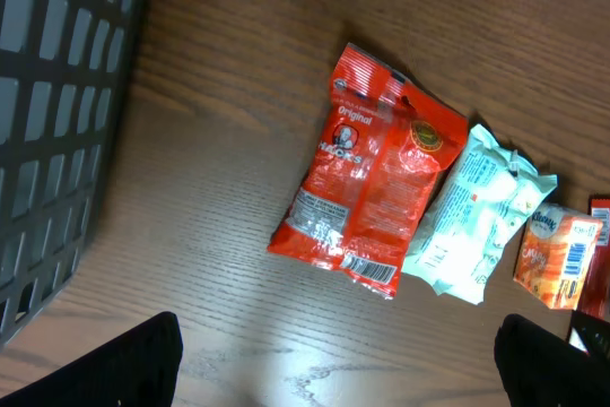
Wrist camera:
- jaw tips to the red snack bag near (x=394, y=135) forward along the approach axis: 7.2 inches.
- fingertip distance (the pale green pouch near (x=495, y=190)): 9.0 inches.
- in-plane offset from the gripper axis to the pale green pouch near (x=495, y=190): Right by 4.9 inches, down by 1.7 inches.
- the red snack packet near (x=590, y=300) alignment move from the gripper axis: Right by 9.2 inches, down by 6.0 inches.
